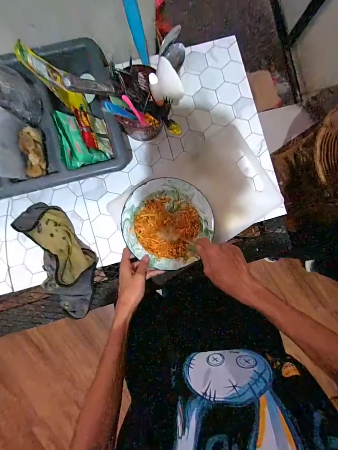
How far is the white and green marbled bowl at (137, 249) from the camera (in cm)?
55.0
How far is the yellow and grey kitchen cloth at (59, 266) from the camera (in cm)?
55.2
